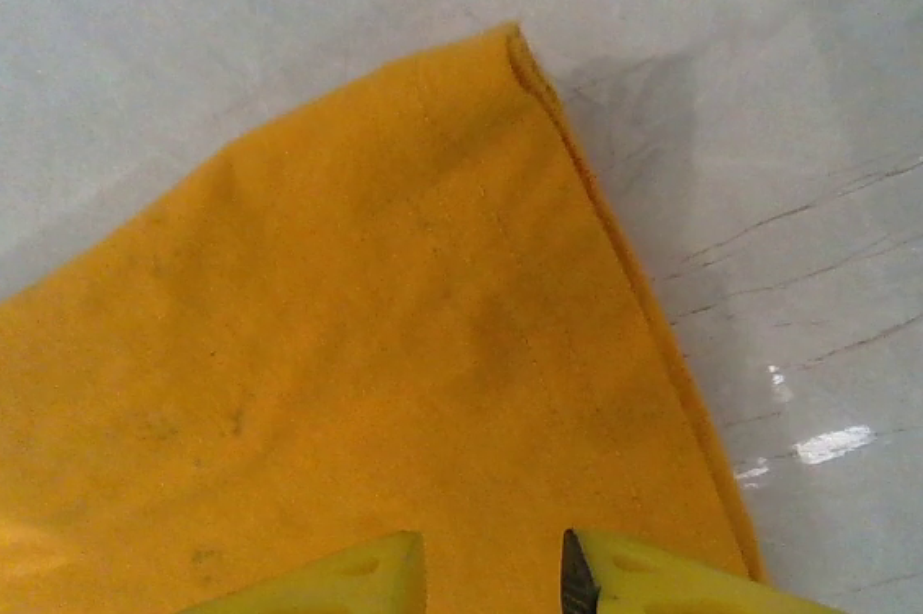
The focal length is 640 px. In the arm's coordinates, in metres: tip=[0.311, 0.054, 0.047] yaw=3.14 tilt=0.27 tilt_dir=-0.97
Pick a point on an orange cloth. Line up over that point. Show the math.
Orange cloth: at (381, 324)
Spot straight below the gripper: (520, 461)
Gap right in the picture ≈ -0.027 m
Gap up in the picture ≈ 0.027 m
Picture right, in the arm's axes = (cos(yaw), sin(yaw)) = (cos(3.14), sin(3.14)) = (-1.000, 0.002)
Picture up, in the arm's axes = (-sin(yaw), cos(yaw)) = (-0.002, -1.000)
Move = gap right × picture right + gap up × picture up = -0.027 × (-1.000, 0.002) + 0.027 × (-0.002, -1.000) = (0.027, -0.027) m
Target = tip + move = (0.311, 0.054) + (0.027, -0.027) = (0.338, 0.027) m
Length of the move = √(0.027² + (-0.027)²) = 0.038 m
Lined up before the move (within 0.02 m)? 0.038 ≥ 0.02, so no
